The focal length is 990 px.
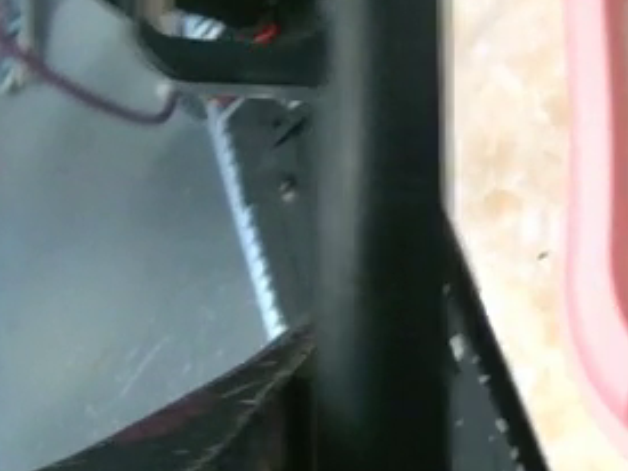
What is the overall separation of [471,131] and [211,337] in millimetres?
216

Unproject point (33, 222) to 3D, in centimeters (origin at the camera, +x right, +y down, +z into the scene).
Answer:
(-20.4, -1.2, 81.7)

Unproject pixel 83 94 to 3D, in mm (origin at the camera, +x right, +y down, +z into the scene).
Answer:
(-162, -104, 775)

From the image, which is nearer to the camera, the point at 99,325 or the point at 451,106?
the point at 451,106

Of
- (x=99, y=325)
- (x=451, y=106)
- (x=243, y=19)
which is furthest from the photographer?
(x=99, y=325)

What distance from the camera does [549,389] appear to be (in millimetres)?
419

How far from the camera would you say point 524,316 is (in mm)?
434

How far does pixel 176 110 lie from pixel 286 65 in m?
0.134

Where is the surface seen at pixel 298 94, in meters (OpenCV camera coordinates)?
(-0.007, -0.078, 0.561)

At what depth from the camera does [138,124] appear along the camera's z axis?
0.706 m

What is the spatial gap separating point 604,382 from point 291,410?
19.8cm

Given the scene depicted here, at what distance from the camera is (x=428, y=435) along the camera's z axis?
93mm

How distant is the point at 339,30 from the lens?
89 millimetres

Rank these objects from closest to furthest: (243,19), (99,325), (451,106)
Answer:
(451,106) < (243,19) < (99,325)

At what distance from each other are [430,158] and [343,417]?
2.5 cm

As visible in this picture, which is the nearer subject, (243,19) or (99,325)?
(243,19)

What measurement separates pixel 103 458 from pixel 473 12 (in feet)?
1.358

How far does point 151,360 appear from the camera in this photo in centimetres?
65.8

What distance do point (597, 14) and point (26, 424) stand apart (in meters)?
0.617

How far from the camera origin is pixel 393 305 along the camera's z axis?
0.091 meters

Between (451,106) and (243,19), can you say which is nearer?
(451,106)

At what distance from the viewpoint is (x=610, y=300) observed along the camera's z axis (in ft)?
0.915

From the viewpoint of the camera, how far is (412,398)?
0.092 metres
